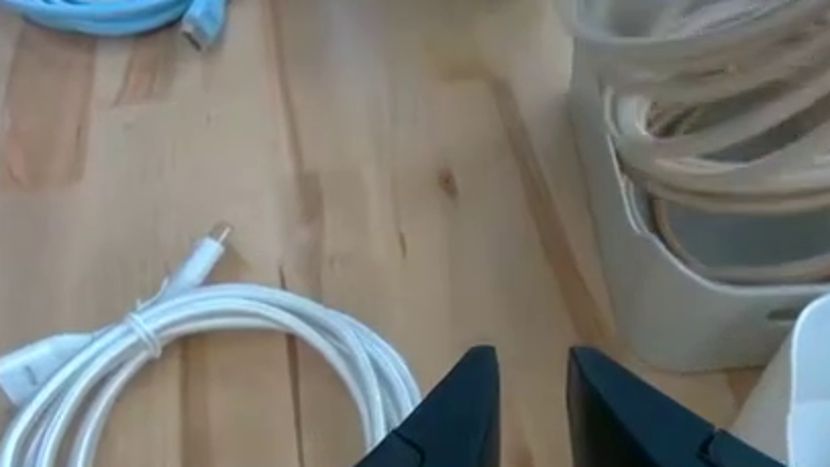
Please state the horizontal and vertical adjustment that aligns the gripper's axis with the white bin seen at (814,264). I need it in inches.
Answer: right by 4.2 inches, then down by 0.9 inches
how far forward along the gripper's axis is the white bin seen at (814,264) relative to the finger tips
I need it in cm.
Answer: ~12.3 centimetres
